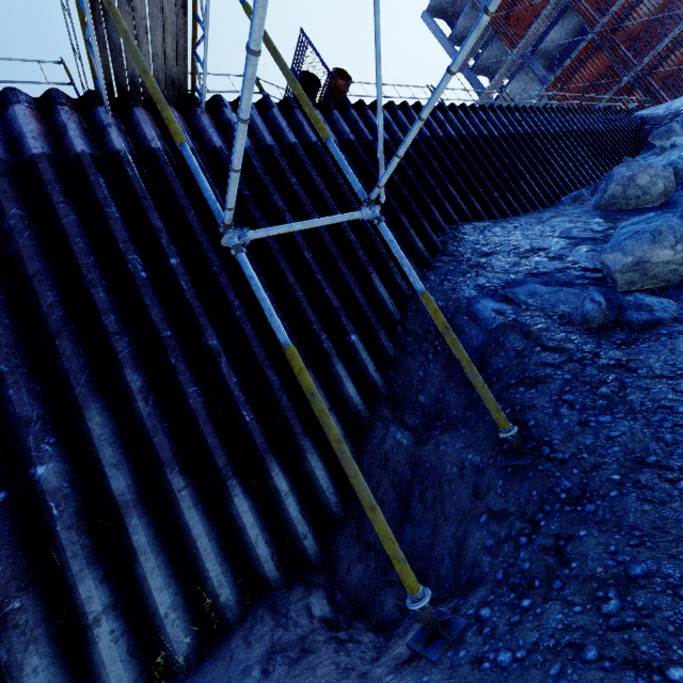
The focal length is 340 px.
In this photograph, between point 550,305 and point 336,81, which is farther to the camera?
point 336,81

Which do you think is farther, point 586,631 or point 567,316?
point 567,316

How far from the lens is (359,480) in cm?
231

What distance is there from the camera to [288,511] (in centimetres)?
411

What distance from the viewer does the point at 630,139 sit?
15.2 metres

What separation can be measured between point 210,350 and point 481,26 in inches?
161

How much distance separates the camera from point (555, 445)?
286cm

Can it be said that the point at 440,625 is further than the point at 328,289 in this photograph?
No

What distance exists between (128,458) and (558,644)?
4027mm

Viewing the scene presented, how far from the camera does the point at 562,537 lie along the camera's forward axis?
87.1 inches

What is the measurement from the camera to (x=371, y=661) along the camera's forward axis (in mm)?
2598

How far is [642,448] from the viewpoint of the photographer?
2.38 m

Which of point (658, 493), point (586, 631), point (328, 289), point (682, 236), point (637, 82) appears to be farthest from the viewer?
point (637, 82)

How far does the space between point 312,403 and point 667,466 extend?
7.62ft

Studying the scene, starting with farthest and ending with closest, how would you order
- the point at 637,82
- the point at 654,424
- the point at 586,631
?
the point at 637,82, the point at 654,424, the point at 586,631

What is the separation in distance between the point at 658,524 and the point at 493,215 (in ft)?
26.5

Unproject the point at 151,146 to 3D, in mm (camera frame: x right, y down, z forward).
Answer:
(-2987, -3054, 5355)

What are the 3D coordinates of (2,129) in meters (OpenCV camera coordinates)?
(-4.65, -2.91, 4.68)

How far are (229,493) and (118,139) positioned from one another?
5.38 meters

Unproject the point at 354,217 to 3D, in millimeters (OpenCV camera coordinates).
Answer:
(130, -1209, 3320)

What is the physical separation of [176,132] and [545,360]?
424 centimetres

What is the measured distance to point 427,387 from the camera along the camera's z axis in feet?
16.3

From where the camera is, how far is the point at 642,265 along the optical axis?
12.5 feet
